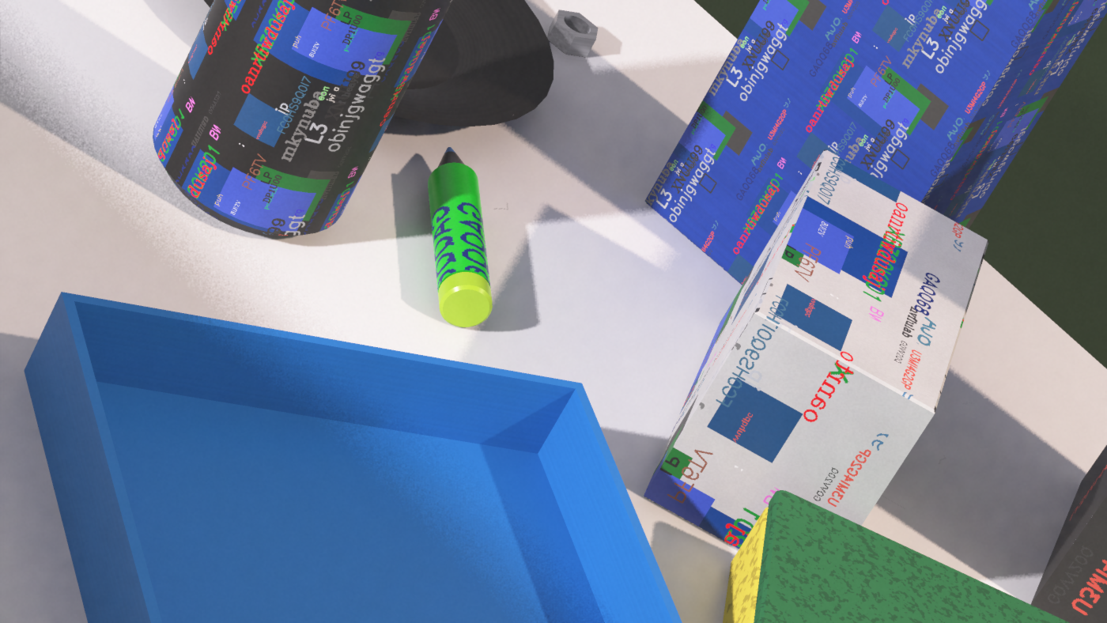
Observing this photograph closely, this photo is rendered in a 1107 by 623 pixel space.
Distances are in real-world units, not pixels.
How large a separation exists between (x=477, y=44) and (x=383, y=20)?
0.630ft

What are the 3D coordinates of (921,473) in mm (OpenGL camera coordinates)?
(122, -54, -1200)

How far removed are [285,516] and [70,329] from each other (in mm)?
82

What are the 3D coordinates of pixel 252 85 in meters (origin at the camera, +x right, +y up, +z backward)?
(-0.092, 0.069, -1.101)

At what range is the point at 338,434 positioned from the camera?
1.067m

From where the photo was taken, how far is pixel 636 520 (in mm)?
1051

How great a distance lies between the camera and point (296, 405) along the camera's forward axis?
1.063m

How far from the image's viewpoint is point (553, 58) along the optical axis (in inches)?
50.30

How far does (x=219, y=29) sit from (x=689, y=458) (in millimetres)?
195

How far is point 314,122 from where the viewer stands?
43.48 inches

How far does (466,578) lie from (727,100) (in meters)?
0.254

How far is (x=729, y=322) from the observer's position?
45.90 inches

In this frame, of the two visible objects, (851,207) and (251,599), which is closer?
(251,599)

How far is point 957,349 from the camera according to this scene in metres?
1.274

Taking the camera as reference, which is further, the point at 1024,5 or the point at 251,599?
the point at 1024,5

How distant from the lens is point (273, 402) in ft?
3.476

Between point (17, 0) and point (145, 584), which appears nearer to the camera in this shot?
point (145, 584)
